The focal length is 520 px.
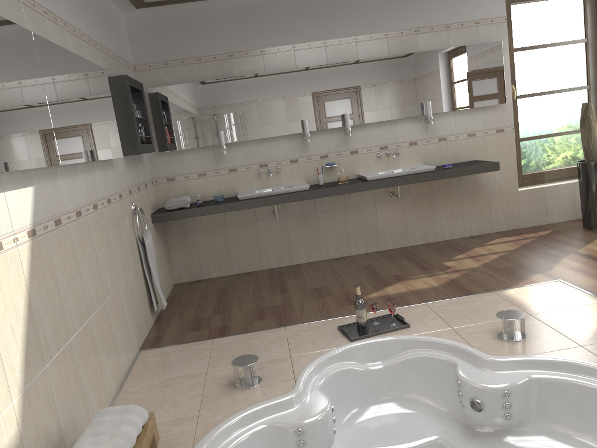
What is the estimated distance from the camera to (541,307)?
3.27 m

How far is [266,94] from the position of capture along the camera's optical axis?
4898mm

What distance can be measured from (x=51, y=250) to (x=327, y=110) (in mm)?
3212

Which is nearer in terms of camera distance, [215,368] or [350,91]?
[215,368]

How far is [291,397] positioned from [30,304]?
128 centimetres

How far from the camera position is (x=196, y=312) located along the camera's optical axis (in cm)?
417

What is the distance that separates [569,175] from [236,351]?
4226 mm

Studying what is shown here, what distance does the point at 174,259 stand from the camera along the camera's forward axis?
203 inches

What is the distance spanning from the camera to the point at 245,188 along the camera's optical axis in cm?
510

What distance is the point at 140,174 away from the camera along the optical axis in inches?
173

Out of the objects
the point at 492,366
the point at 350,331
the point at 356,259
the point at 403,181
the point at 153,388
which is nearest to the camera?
the point at 492,366

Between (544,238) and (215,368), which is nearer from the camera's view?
(215,368)

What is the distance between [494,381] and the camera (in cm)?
257

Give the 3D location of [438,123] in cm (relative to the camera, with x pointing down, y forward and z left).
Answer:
(-101, 517, -140)

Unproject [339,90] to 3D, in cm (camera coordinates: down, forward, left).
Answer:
(-128, 495, -39)

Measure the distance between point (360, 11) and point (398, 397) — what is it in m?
3.58

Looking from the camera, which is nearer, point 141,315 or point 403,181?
point 141,315

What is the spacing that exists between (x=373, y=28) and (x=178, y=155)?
2246mm

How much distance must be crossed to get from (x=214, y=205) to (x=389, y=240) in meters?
1.85

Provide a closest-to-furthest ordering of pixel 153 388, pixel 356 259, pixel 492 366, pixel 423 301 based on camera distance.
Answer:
pixel 492 366
pixel 153 388
pixel 423 301
pixel 356 259

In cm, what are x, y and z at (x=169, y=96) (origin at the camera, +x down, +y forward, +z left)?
(-119, 482, 120)

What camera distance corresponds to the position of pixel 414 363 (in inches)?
119

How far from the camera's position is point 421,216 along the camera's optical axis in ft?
17.4
